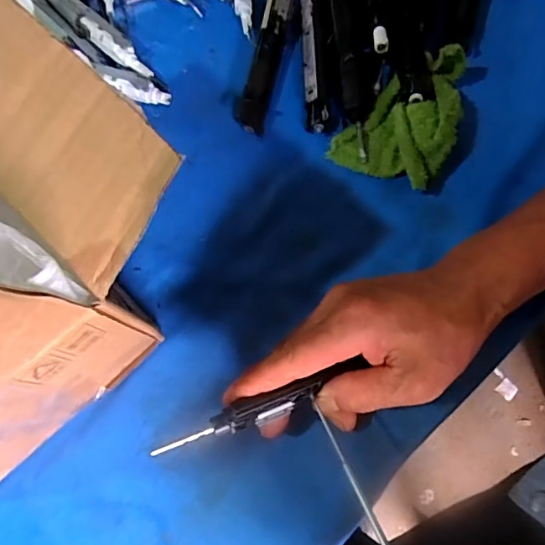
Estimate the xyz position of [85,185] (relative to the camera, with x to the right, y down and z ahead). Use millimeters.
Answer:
(-88, -40, 259)

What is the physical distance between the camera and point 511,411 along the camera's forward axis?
865mm

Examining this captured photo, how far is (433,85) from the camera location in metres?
0.354

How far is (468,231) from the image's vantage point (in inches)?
13.10

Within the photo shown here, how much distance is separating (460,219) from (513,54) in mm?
146

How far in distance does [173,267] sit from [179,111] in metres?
0.129

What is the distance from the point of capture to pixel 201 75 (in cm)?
41.5

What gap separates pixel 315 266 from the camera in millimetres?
345

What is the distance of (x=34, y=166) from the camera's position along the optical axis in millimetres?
270

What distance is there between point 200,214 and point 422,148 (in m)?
0.161

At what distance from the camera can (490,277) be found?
271 mm

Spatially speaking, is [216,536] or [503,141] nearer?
[216,536]

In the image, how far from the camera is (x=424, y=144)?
0.336 meters

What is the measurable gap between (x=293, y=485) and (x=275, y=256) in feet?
0.504

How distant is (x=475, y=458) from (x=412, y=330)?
725mm

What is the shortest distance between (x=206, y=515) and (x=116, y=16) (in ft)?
1.277

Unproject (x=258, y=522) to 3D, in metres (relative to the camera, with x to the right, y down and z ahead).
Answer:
(-0.008, 0.156, 0.302)

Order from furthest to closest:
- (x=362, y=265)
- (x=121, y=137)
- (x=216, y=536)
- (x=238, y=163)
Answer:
1. (x=238, y=163)
2. (x=362, y=265)
3. (x=216, y=536)
4. (x=121, y=137)

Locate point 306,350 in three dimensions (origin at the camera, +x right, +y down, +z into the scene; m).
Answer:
(0.019, 0.042, 0.259)

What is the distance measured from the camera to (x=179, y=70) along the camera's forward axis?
0.419 metres

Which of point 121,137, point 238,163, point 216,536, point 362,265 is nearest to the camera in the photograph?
point 121,137

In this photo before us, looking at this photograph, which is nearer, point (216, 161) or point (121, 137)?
point (121, 137)

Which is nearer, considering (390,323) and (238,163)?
(390,323)
